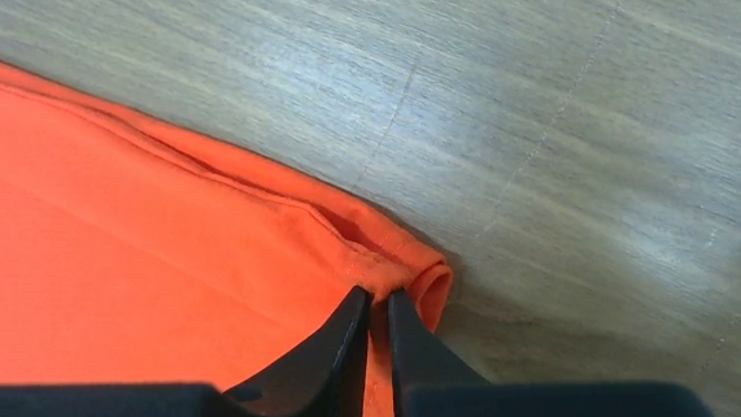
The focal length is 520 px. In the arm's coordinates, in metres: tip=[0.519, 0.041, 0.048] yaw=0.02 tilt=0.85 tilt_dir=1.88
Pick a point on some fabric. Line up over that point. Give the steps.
Fabric: pixel (152, 253)
Where the gripper would land: (386, 294)
Error right in the picture ~ -0.104 m
Error up in the picture ~ 0.008 m
Picture right, in the arm's axes = (cos(yaw), sin(yaw)) = (cos(0.02), sin(0.02)) = (1.000, 0.020)
Picture up, in the arm's axes = (-sin(yaw), cos(yaw)) = (-0.020, 1.000)
Move = error right * picture right + error up * picture up = -0.104 * (1.000, 0.020) + 0.008 * (-0.020, 1.000) = (-0.104, 0.006) m
Goal = tip + move = (0.519, 0.041) + (-0.104, 0.006) = (0.415, 0.047) m
Distance to move = sqrt((-0.104)**2 + 0.006**2) = 0.104 m
Lined up already (within 0.02 m)? 0.104 >= 0.02, so no
